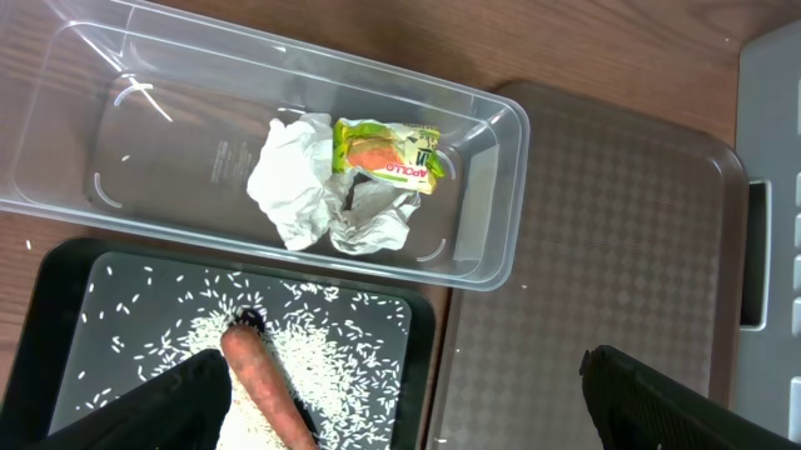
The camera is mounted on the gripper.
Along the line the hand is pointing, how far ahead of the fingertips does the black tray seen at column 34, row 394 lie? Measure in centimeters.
approximately 12.7 centimeters
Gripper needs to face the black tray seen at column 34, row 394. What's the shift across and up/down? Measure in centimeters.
25.4 centimeters left / 15.5 centimeters down
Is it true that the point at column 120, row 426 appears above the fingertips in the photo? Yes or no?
no
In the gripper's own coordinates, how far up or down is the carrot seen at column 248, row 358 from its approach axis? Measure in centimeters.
14.2 centimeters down
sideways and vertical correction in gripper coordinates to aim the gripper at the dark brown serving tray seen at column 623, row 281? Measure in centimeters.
21.4 centimeters right / 15.0 centimeters down
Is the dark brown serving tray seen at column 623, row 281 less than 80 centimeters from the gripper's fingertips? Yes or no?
yes
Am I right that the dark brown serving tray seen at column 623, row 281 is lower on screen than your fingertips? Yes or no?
no
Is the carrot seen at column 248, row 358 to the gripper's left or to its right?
left
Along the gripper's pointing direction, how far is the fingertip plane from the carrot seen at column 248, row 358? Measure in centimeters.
approximately 14.9 centimeters
